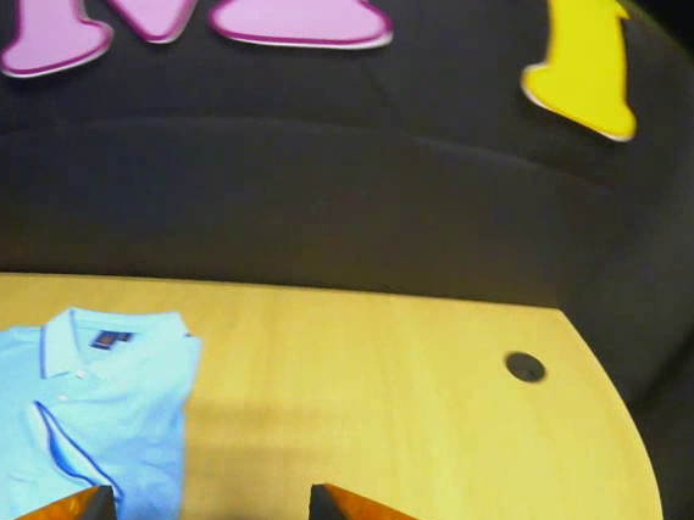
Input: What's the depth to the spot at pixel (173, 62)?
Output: 28.8cm
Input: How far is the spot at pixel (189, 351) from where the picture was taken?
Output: 35.8cm
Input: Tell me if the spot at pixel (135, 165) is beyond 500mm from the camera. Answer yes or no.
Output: no
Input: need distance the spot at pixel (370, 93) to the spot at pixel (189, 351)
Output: 33.7cm
